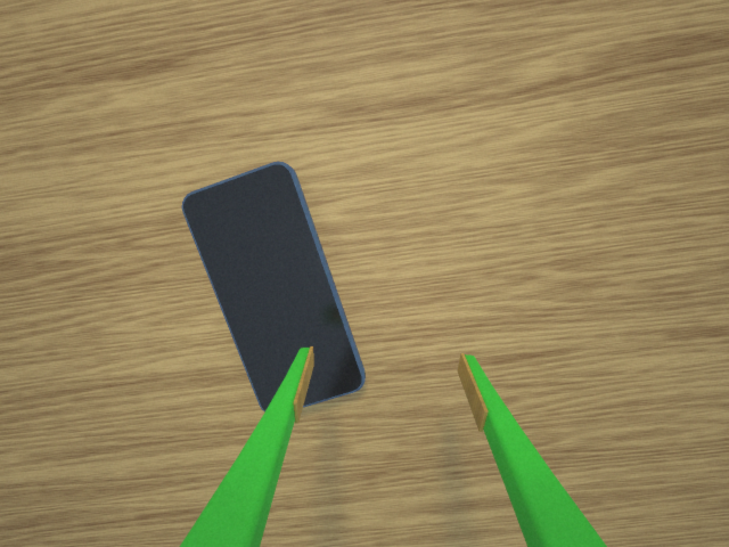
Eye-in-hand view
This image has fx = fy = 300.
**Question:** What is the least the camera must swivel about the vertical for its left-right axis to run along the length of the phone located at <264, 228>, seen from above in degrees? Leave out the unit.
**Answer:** 72

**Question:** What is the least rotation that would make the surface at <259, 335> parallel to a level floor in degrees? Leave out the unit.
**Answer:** 0

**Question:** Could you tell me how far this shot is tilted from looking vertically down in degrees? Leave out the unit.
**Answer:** 8

